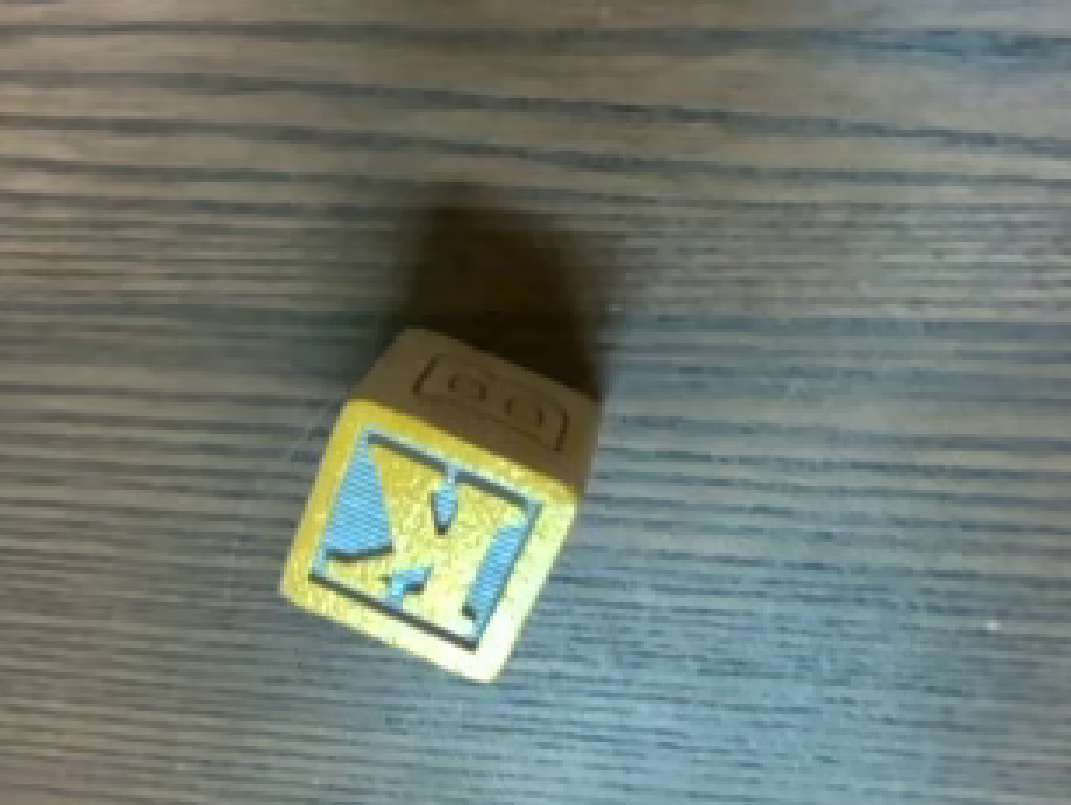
Prompt: Do you know how wide the block is?
Response: Approx. 2.9 cm.

Prompt: What's the z-distance of the block from the camera?
Response: Approx. 13.0 cm.

